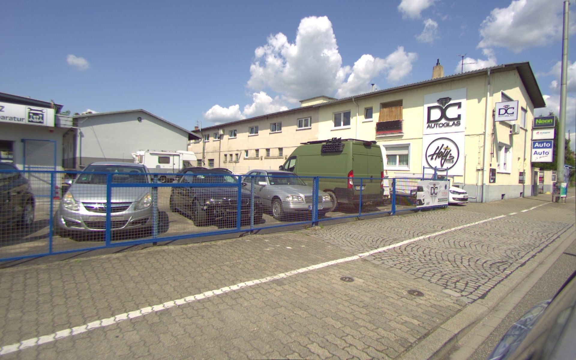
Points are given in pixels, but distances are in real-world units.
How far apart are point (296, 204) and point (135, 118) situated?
28752 mm

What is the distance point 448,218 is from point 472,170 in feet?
30.4

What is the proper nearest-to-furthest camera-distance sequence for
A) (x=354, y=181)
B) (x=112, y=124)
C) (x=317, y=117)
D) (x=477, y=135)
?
(x=354, y=181), (x=477, y=135), (x=317, y=117), (x=112, y=124)

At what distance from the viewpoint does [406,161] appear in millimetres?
21014

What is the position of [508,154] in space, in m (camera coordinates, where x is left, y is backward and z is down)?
(-14.69, -19.48, -1.39)

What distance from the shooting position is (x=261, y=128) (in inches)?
1312

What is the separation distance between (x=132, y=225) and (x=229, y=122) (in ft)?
110

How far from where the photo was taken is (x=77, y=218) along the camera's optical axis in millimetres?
4275

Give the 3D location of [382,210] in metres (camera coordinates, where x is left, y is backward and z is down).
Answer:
(-3.69, -11.24, 1.24)

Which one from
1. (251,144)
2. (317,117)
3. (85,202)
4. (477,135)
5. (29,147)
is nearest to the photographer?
(85,202)

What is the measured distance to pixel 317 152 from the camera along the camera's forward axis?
37.5 feet

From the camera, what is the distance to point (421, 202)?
449 inches

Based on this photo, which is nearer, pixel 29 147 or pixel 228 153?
pixel 29 147

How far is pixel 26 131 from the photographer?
434 inches

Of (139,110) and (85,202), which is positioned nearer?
(85,202)

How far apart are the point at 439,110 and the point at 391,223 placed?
1327 centimetres

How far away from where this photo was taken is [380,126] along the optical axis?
21.8m

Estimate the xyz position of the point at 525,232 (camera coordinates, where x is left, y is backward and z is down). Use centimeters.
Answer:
(-650, -803, 144)

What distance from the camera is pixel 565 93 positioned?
18.5 meters

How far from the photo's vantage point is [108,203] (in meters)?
4.59

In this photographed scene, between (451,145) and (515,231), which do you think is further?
(451,145)

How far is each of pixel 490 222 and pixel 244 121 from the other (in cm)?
2991

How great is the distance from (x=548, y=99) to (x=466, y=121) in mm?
11642
